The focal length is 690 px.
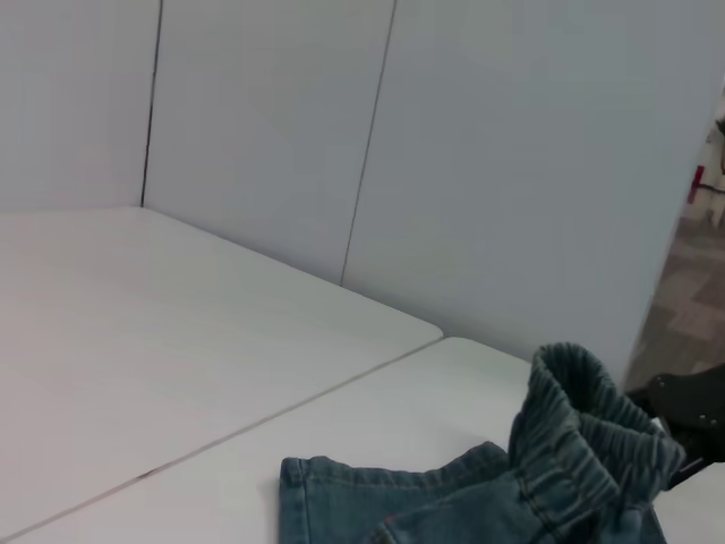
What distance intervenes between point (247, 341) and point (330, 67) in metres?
0.414

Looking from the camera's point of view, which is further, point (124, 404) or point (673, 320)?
point (673, 320)

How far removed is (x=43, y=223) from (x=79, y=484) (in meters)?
0.626

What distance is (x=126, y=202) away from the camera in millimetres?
1125

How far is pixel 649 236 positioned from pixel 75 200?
797 millimetres

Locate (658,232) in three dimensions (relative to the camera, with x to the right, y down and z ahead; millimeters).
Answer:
(330, -48, 755)

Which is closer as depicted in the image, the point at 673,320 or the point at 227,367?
the point at 227,367

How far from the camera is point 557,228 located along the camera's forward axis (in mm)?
811

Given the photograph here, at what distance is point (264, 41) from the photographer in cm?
97.4

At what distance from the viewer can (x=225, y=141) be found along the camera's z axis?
41.11 inches

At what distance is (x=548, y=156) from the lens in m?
0.802

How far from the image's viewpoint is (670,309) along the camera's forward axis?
3983 mm

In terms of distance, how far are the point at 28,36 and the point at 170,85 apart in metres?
0.222

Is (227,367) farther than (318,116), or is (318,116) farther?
(318,116)

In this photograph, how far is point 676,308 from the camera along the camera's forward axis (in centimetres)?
403.9

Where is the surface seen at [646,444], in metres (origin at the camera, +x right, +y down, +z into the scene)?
(0.171, 0.099, 0.409)

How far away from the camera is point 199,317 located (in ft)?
2.497

